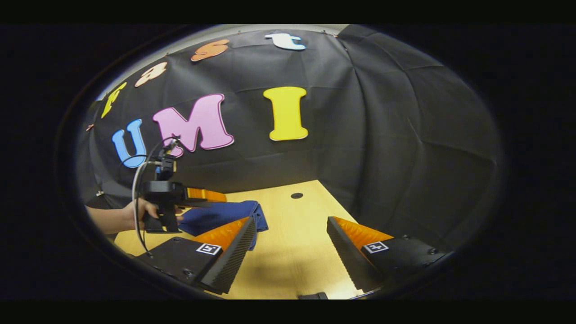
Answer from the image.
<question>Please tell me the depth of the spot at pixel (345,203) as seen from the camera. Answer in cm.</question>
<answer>81.5 cm from the camera.</answer>
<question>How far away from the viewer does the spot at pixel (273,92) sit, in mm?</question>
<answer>Around 516 mm.</answer>
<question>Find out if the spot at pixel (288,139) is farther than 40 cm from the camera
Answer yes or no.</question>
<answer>Yes</answer>
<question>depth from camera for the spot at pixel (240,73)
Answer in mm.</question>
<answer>Around 445 mm.</answer>
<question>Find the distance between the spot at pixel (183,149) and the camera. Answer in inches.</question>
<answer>It's about 20.5 in away.</answer>
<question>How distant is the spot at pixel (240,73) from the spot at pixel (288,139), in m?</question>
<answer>Straight line: 0.396 m.</answer>
